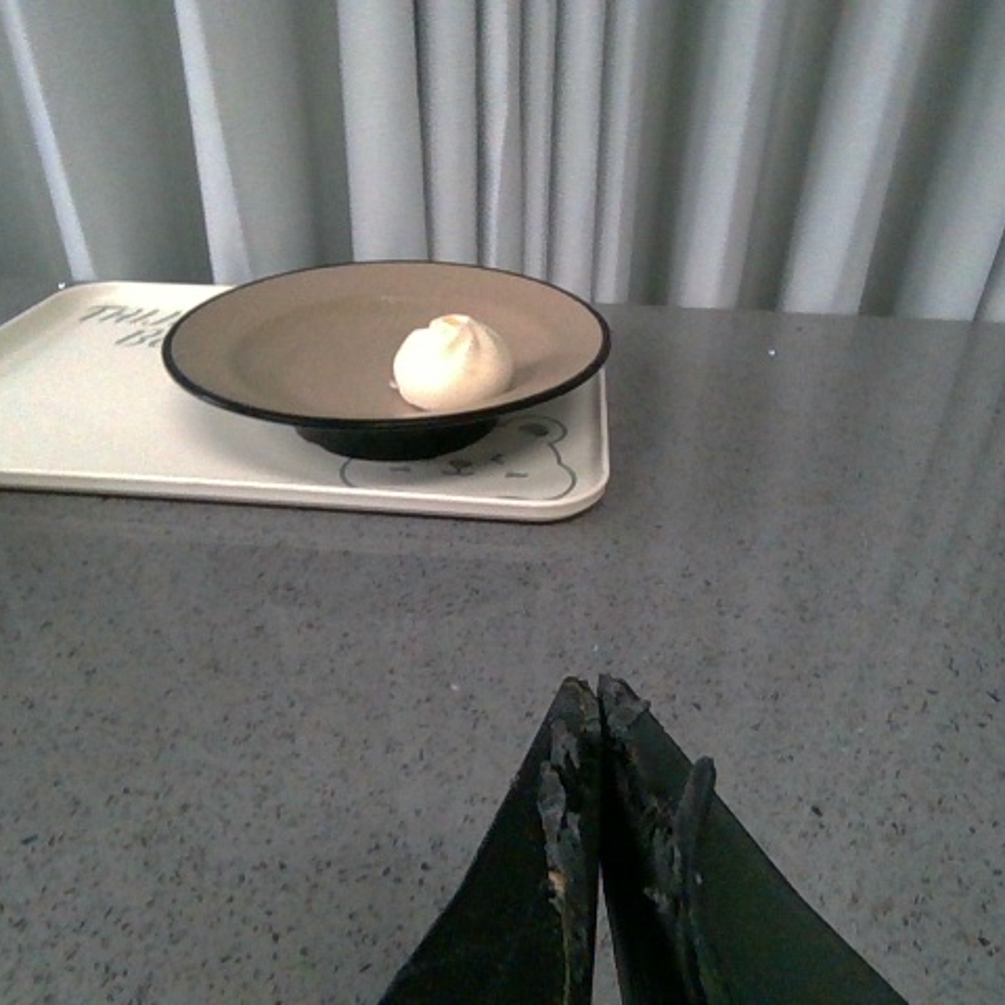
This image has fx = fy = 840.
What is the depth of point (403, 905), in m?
0.218
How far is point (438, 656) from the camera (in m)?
0.301
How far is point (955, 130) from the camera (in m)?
0.590
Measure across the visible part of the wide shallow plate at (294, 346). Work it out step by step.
True size ≈ 21.3 cm
Edge pixels: (164, 360), (604, 360)
Size in the image = 604 − 164 = 440 px
